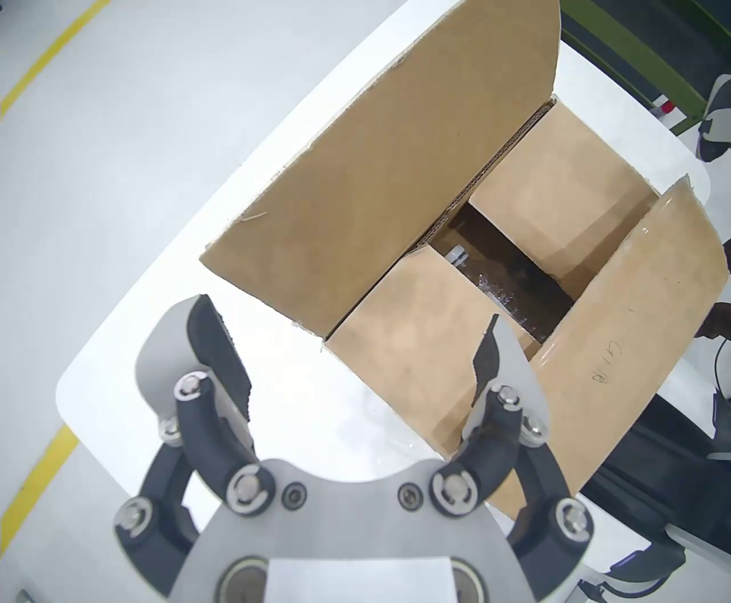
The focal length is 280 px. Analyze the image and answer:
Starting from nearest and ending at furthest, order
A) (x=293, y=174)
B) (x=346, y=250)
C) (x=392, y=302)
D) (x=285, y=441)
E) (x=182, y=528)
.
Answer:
(x=182, y=528)
(x=293, y=174)
(x=346, y=250)
(x=392, y=302)
(x=285, y=441)

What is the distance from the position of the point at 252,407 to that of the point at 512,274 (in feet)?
1.298

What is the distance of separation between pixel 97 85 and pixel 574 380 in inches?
77.10

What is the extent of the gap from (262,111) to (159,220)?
1.973ft

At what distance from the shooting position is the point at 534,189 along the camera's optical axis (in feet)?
0.783

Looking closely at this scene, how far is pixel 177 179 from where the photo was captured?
1047 mm

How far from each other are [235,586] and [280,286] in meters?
0.138

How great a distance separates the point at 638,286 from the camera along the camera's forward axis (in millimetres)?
219

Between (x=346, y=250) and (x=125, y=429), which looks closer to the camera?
(x=346, y=250)

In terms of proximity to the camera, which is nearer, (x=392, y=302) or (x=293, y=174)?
(x=293, y=174)

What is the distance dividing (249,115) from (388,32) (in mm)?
864

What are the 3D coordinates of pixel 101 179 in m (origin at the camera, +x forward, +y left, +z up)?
(1.065, 1.060, 0.519)

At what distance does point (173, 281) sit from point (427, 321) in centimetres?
37.4

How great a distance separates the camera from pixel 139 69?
1117 millimetres

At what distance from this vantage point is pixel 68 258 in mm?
1037

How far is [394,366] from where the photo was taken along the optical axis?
0.218 m

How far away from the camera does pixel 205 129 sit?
106.6 cm

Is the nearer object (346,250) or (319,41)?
(346,250)

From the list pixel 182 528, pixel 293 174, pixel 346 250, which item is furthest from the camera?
pixel 346 250

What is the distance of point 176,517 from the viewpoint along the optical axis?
0.221 ft

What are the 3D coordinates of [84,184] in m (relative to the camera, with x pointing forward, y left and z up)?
(1.067, 1.142, 0.503)

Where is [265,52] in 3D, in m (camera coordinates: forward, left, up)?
(1.095, 0.382, 1.069)

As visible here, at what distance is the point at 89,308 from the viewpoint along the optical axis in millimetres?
1014
